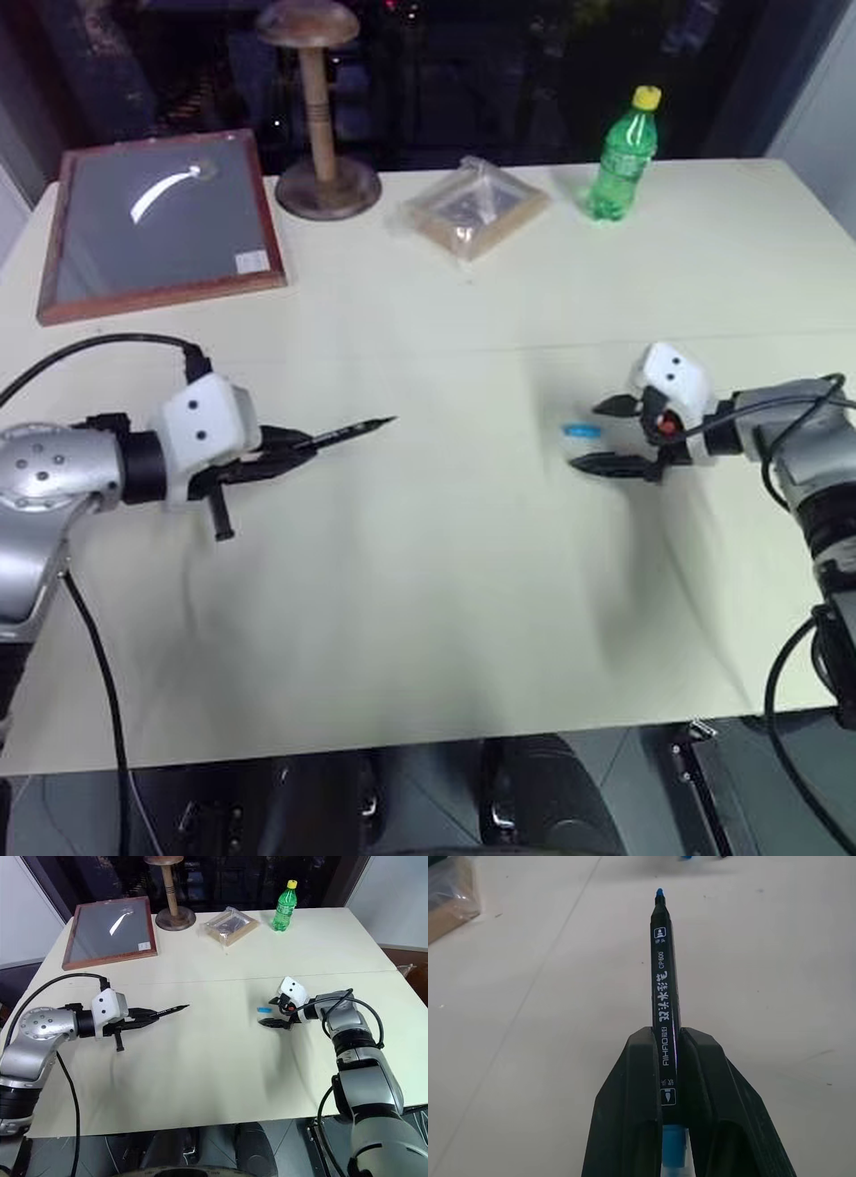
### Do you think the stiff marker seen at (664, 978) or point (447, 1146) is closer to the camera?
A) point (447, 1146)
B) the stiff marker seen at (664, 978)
B) the stiff marker seen at (664, 978)

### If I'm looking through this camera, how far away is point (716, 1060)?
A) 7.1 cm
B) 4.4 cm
A) 7.1 cm

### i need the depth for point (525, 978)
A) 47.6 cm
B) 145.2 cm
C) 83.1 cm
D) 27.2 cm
D) 27.2 cm

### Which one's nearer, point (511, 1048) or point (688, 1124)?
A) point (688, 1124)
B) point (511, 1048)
A) point (688, 1124)

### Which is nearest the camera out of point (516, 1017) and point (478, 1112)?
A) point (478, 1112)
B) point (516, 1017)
A) point (478, 1112)

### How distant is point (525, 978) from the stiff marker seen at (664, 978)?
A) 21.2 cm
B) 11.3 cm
A) 21.2 cm

